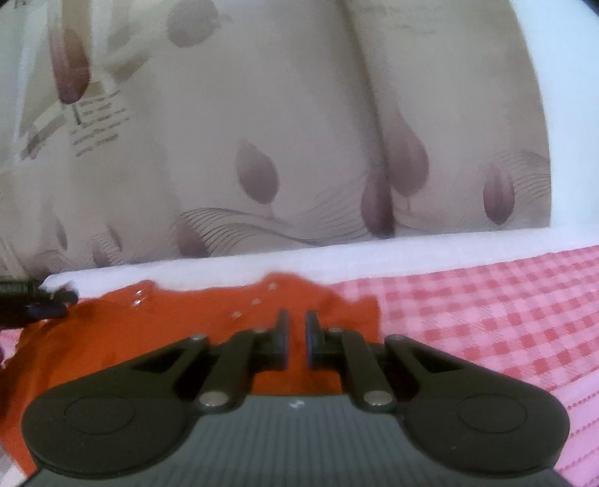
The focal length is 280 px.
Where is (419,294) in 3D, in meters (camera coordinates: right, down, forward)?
(0.108, 0.039, 0.232)

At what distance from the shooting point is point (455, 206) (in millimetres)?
288

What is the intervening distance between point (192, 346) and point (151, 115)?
365 millimetres

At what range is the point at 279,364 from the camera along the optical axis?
89mm

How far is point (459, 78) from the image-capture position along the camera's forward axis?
22.1 cm

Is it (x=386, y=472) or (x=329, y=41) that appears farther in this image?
(x=329, y=41)

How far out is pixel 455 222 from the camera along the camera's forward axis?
0.30m

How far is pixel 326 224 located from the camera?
0.35 metres

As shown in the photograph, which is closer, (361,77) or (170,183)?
(361,77)

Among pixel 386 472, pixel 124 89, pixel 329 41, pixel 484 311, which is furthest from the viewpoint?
pixel 124 89

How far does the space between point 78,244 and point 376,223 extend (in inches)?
23.15

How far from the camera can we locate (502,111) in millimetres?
232

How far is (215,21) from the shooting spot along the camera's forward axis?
0.24 m

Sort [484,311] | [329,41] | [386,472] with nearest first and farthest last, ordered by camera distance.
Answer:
1. [386,472]
2. [484,311]
3. [329,41]

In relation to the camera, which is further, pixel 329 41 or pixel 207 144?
pixel 207 144

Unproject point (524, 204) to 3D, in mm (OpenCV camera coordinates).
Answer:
(305, -63, 283)

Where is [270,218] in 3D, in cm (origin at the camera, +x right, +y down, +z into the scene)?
(-3.8, -4.4, 36.6)

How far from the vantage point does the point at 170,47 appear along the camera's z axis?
26.5cm

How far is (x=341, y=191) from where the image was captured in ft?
1.08

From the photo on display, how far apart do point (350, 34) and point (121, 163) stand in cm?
36.4

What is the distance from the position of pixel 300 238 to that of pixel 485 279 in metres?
0.23

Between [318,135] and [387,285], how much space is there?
183 mm

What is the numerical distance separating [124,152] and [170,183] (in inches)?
3.80
